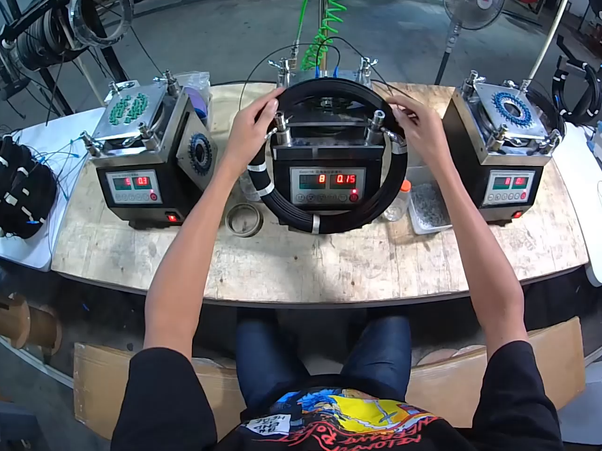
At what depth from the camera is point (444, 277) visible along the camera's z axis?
0.631 m

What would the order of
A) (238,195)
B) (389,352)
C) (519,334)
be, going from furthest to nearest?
(238,195), (389,352), (519,334)

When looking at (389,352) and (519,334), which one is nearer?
(519,334)

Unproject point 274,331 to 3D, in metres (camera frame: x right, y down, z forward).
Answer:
(-0.070, 0.275, 0.713)

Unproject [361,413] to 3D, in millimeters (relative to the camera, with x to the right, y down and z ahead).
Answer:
(83, 273, 342)

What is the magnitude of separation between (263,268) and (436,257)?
0.417 meters

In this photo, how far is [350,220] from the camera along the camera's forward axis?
58.4 cm

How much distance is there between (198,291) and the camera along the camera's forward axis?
0.385 metres

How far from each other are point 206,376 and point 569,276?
1973mm

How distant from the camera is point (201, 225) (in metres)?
0.399

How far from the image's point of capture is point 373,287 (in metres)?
0.638

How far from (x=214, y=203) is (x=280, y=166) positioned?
0.192 m

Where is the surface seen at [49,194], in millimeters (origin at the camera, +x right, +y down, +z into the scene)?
(-975, -80, 791)

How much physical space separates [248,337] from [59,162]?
103.8cm

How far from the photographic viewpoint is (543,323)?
1.353 m

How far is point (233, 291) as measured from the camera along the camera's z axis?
649 millimetres

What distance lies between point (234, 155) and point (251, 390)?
51.8cm

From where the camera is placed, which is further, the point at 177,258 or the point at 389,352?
the point at 389,352

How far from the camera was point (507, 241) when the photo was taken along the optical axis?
642 mm

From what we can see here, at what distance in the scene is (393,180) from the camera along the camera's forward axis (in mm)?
544

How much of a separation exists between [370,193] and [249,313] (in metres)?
0.478

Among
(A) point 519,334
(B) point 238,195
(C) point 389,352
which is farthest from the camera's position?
(B) point 238,195
